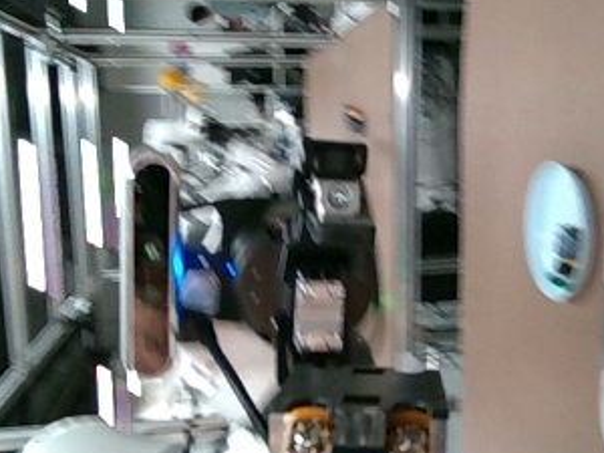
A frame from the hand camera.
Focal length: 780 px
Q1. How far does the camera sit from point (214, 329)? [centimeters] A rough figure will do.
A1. 32

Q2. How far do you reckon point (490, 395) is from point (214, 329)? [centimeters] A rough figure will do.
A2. 113

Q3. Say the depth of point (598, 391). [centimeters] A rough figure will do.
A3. 93

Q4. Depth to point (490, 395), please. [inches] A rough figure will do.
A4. 53

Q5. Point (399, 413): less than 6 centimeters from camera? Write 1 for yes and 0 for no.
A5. 0

